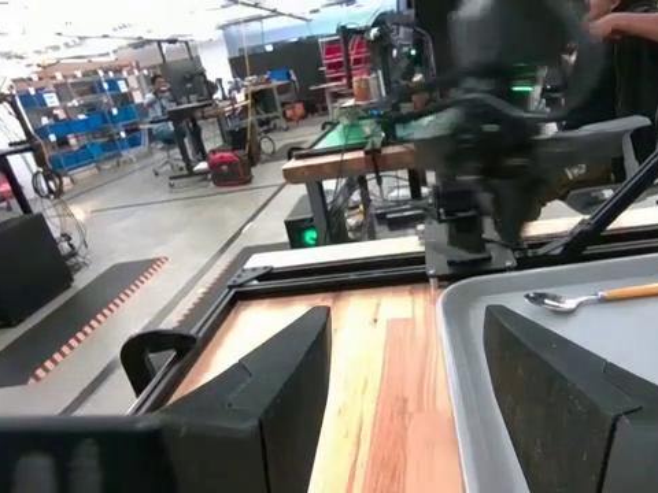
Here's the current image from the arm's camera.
Tell me if the point at column 181, row 243 is nearer to the camera than 7 m. Return a boolean. -> true
depth of the point at column 36, row 306
Report lengths in m. -> ~3.10 m
What distance is the point at column 458, row 315 from the camera at? Report lengths in m. -> ~0.54 m
